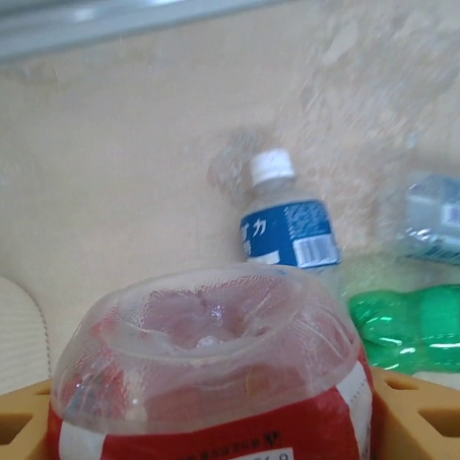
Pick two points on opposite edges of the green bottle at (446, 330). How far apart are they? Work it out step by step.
True size: about 5.9 cm
Opposite edges: (443, 284), (450, 372)
Size in pixels = sqrt((450 - 443)^2 + (372 - 284)^2) = 88 px
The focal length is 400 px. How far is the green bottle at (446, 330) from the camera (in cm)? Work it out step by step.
Depth = focal length * true size / size in pixels = 400 * 5.9 / 88 = 26.8 cm
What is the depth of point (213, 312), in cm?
7.9
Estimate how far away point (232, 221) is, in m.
0.32
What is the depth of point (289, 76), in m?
0.35
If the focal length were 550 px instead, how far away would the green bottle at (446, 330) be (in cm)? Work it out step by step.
Depth = focal length * true size / size in pixels = 550 * 5.9 / 88 = 36.9 cm
